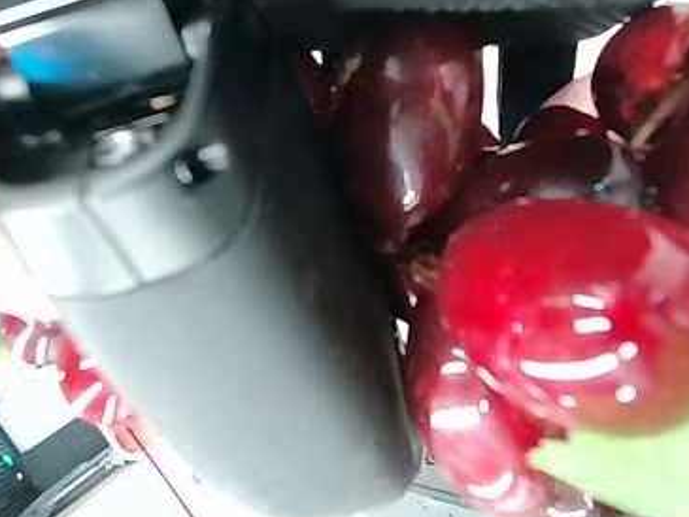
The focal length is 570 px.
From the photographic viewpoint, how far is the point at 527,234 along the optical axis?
6.0cm

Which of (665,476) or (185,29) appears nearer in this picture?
(185,29)

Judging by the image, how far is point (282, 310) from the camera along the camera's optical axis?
2.42 inches

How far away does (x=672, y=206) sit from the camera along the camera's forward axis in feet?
0.225

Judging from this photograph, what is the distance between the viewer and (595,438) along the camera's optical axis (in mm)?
65

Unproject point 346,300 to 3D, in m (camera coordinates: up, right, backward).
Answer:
(-0.005, 0.000, -0.071)

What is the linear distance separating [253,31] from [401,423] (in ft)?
0.193

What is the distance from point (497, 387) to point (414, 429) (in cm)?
2.7

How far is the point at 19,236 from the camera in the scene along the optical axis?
0.051m

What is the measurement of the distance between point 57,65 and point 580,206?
0.175 feet

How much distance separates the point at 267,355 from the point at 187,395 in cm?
1.1

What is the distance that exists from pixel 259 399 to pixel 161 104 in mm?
36

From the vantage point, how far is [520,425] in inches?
2.87

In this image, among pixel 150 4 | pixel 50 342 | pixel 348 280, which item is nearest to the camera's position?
pixel 150 4

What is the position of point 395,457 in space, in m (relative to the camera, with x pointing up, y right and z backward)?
(-0.029, 0.008, -0.087)

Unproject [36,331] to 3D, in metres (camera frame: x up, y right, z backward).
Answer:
(-0.012, -0.053, -0.102)

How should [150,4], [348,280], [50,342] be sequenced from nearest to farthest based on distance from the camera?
[150,4]
[348,280]
[50,342]

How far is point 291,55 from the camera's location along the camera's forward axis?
0.218ft

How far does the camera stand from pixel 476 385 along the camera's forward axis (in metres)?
0.073

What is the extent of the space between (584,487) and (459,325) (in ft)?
0.114

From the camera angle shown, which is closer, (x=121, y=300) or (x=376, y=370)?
(x=121, y=300)

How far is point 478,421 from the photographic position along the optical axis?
0.075 m

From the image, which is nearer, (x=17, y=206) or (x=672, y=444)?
(x=17, y=206)
